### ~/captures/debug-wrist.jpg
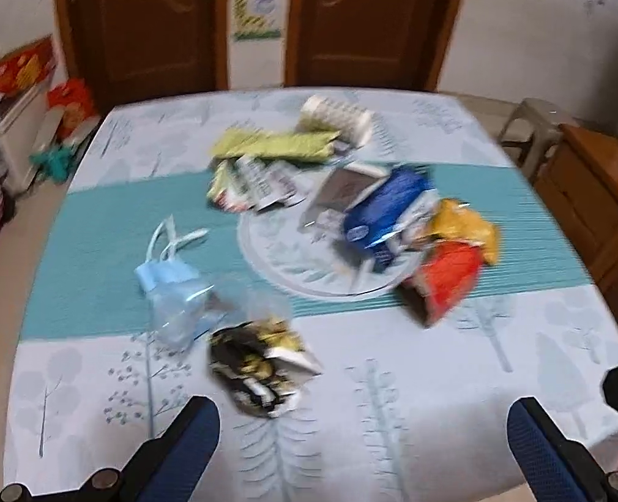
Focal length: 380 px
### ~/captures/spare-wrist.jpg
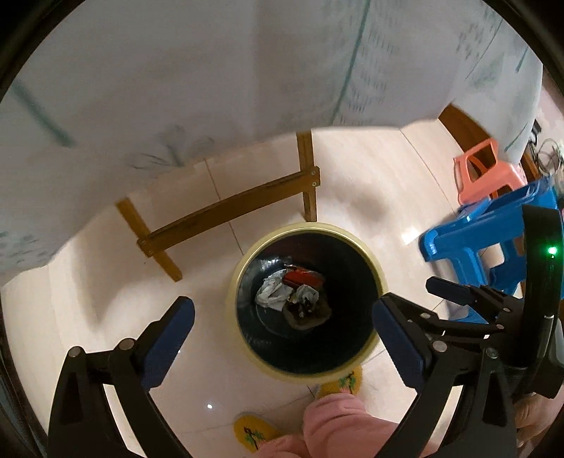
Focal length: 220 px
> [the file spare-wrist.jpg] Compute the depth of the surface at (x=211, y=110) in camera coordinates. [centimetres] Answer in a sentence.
The depth is 6.4 cm.
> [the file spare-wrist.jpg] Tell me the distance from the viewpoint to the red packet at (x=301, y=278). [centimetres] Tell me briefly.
Close to 48.7 cm.
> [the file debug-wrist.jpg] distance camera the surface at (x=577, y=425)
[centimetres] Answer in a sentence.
It's about 25.1 cm away.
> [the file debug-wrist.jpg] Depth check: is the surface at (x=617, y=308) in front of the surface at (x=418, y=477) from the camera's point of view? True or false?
false
